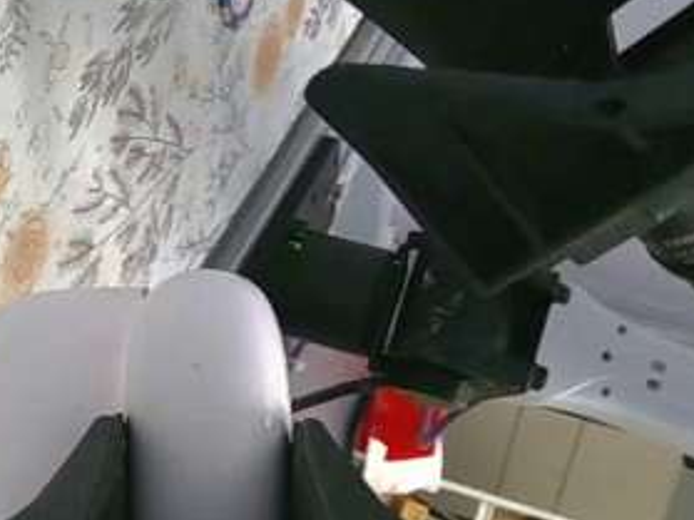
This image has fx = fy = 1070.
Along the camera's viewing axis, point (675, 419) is 567 mm out.
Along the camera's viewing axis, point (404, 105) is 293 mm out.
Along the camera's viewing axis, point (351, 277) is 579 mm out.
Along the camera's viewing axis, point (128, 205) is 408 mm out.
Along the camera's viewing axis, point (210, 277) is 151 mm out.
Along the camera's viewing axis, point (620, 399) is 563 mm out.
